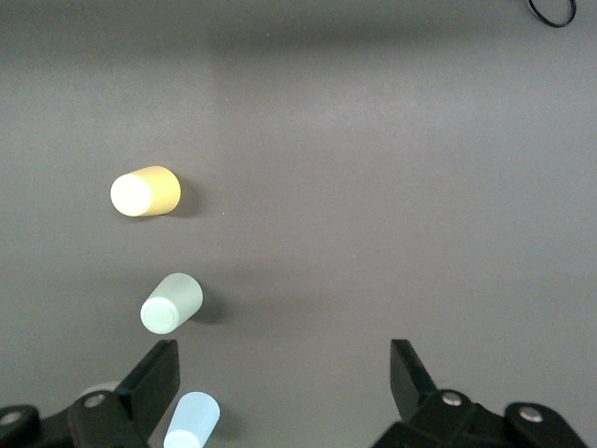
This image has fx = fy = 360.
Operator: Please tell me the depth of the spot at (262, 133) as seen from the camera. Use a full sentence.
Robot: In camera coordinates, the spot at (262, 133) has a depth of 54.5 cm.
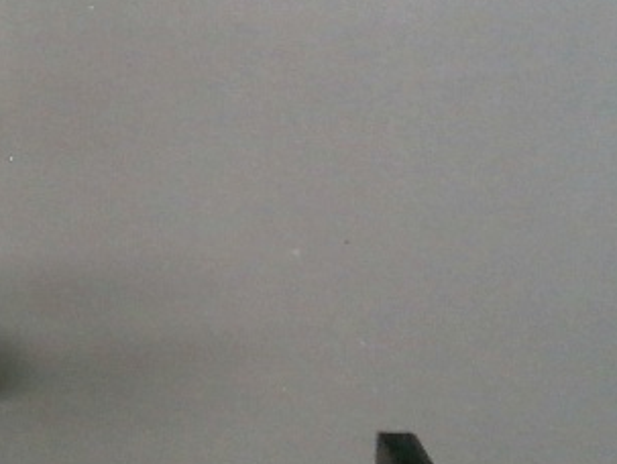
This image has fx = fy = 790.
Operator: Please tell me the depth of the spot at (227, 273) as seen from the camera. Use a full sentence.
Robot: In camera coordinates, the spot at (227, 273) has a depth of 58.1 cm.
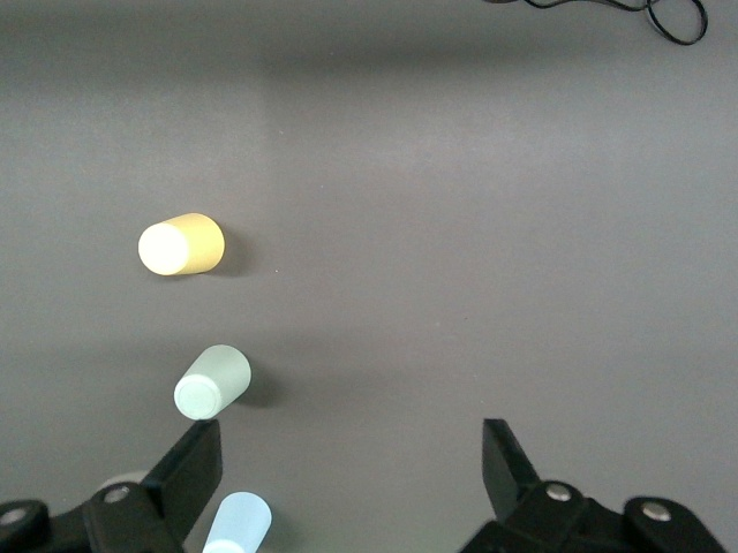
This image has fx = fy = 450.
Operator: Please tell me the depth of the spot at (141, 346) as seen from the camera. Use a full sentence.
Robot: In camera coordinates, the spot at (141, 346) has a depth of 59.1 cm.
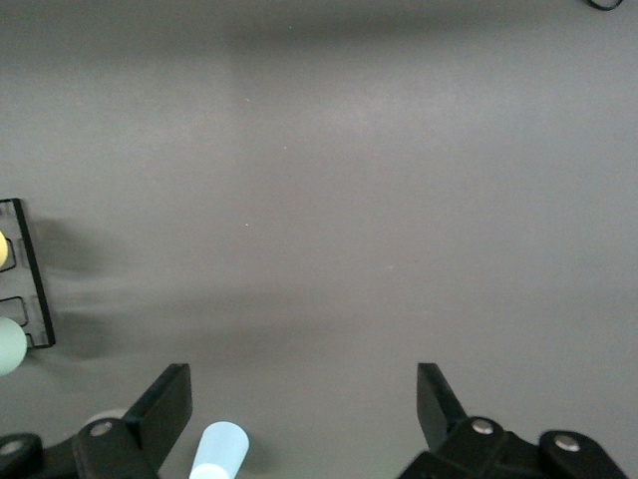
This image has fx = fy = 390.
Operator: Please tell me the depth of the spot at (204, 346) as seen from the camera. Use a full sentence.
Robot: In camera coordinates, the spot at (204, 346) has a depth of 58.8 cm.
